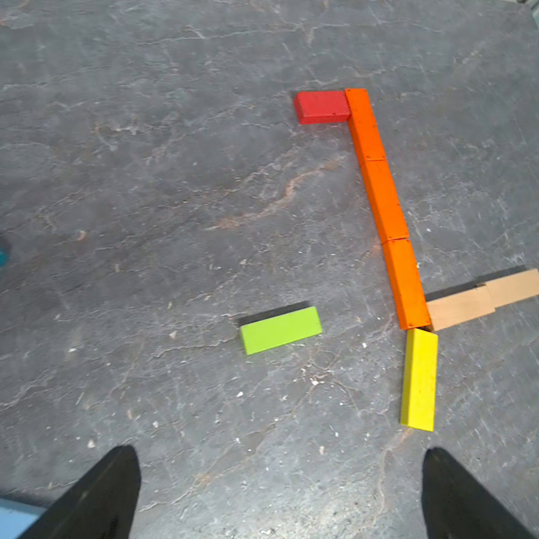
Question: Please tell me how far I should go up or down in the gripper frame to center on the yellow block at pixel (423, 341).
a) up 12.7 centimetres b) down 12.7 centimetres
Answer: b

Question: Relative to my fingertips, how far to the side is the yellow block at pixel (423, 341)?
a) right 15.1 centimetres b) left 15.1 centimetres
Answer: a

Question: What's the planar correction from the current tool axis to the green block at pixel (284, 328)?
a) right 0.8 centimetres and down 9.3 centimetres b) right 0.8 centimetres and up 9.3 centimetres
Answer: a

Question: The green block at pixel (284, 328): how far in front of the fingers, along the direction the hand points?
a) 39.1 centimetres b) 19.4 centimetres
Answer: b

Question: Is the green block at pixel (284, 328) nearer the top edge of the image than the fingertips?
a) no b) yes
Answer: b

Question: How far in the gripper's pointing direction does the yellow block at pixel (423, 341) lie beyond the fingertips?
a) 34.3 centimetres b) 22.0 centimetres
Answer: b

